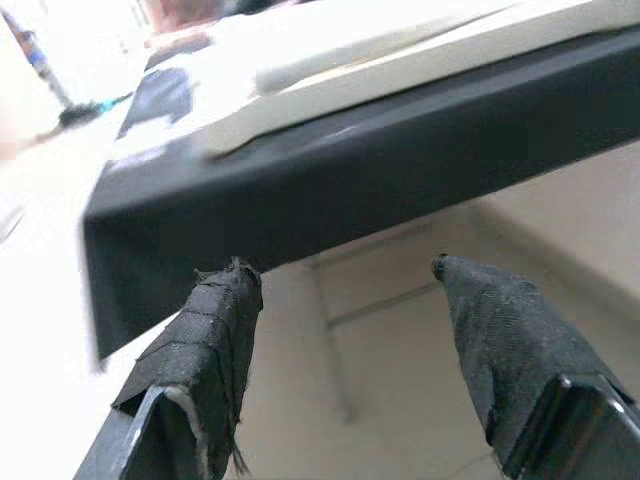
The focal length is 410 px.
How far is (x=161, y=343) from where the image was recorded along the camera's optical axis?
70 millimetres

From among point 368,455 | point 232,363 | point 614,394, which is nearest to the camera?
point 614,394

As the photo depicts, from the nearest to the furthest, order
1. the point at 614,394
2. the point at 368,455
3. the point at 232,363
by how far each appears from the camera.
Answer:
the point at 614,394
the point at 232,363
the point at 368,455

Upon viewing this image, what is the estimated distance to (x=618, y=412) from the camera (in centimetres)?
5.5

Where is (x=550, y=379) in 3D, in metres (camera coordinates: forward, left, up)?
(0.061, -0.035, -0.021)

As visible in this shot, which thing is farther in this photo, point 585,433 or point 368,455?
point 368,455

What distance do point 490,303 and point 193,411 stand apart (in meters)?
0.058

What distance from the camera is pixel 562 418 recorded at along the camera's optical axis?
62mm

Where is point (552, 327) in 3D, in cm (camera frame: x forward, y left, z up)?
(6.9, -4.0, -1.5)

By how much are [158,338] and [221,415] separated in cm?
1.8

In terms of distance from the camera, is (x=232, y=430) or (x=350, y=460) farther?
(x=350, y=460)

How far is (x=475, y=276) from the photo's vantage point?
0.287 feet

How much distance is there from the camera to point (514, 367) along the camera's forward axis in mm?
70

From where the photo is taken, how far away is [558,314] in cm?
7.2

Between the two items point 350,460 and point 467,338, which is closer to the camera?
point 467,338

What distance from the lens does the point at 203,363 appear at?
6.6cm

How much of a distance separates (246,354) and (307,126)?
36.6 centimetres

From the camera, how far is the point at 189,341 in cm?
6.9

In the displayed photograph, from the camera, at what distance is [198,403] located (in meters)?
0.064

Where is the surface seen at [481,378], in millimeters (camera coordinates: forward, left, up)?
(80, -32, -28)

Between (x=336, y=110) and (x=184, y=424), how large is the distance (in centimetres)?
40.7

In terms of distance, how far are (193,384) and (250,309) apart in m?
0.030
